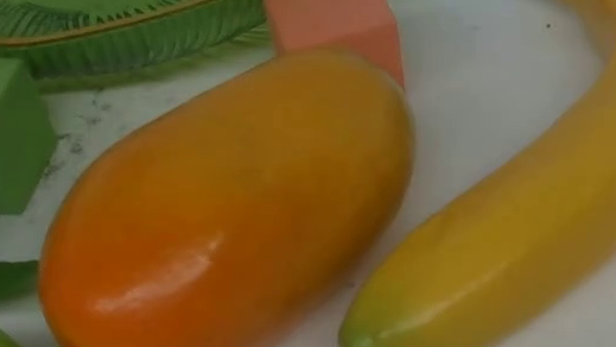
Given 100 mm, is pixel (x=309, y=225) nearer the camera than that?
no
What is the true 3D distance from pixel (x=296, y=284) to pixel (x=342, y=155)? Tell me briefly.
Pixel (x=296, y=284) and pixel (x=342, y=155) sit about 35 mm from each other.
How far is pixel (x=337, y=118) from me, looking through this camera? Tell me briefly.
Pixel (x=337, y=118) is at a depth of 275 mm.
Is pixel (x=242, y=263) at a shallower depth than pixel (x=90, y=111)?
yes
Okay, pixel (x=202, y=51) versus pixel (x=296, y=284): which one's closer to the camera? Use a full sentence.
When pixel (x=202, y=51) and pixel (x=296, y=284) are compared by distance to the camera, the closer is pixel (x=296, y=284).
